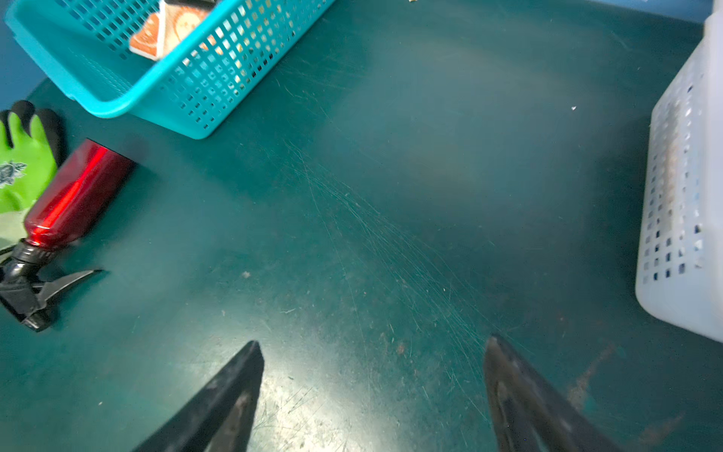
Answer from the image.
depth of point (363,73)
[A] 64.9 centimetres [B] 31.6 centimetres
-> [B] 31.6 centimetres
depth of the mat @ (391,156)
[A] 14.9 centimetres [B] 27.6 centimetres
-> [B] 27.6 centimetres
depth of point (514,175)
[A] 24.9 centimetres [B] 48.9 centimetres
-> [A] 24.9 centimetres
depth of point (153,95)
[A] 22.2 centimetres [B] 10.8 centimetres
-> [A] 22.2 centimetres
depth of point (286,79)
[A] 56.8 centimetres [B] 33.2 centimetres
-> [B] 33.2 centimetres
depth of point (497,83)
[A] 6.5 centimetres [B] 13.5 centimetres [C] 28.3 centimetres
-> [C] 28.3 centimetres
